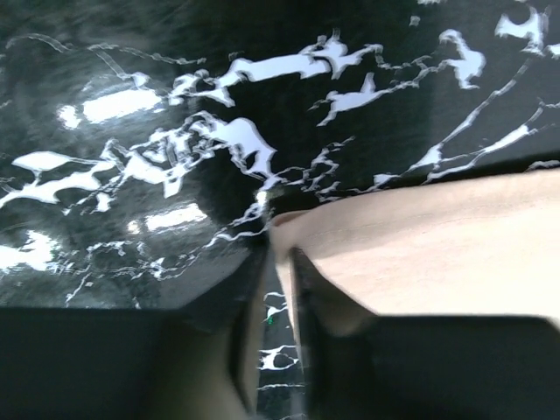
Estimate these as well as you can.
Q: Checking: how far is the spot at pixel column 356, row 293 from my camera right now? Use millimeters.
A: 173 mm from the camera.
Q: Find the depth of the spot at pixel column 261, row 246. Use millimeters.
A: Roughly 148 mm from the viewpoint.
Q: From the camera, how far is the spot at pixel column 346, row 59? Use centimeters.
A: The camera is 10.5 cm from the spot at pixel column 346, row 59.
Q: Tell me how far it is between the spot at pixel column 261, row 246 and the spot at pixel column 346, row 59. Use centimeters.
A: Around 8.1 cm, point to point.
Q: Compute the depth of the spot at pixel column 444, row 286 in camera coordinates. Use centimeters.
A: Roughly 17.8 cm.
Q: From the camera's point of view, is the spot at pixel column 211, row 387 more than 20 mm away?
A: Yes
